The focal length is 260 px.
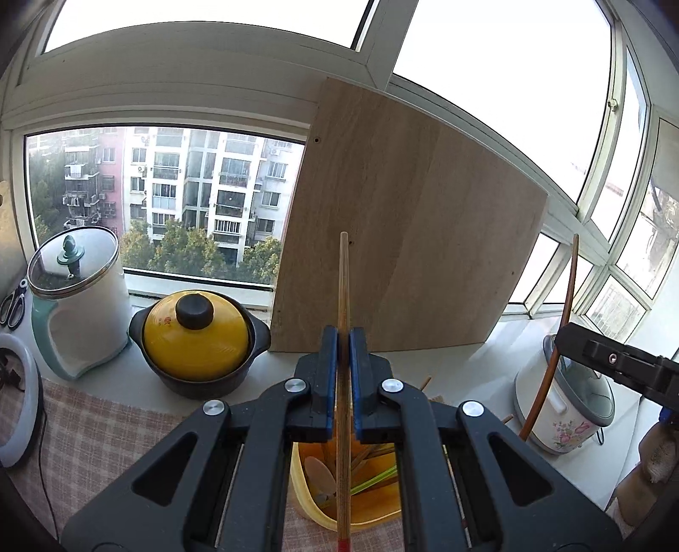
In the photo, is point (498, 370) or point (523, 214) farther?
point (498, 370)

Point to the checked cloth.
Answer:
(106,429)

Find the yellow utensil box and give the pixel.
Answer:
(310, 501)

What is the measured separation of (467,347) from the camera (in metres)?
0.572

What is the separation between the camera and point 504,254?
47.6 centimetres

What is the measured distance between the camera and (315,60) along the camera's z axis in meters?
0.253

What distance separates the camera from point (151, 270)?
41.7 centimetres

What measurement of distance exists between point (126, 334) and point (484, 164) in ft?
2.082

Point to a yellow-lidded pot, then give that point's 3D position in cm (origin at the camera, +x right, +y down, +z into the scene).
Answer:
[195, 336], at (-17.2, 8.0, 26.9)

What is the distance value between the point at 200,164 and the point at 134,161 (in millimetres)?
126

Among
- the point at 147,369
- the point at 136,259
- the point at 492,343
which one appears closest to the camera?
the point at 147,369

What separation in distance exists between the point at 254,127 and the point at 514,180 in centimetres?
45.5

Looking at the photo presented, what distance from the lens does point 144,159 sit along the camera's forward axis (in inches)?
12.20

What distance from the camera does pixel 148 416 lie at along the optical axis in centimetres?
23.1

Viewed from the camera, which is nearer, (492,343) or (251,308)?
(251,308)

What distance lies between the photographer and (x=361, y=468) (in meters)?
0.218

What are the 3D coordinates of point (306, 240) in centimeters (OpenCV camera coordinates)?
(-4.5, -3.6, 34.2)

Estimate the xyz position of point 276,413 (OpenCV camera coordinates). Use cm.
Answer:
(-1.8, 4.1, 6.4)

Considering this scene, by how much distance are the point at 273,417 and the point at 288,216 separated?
0.290 meters

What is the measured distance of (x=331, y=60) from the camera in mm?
257
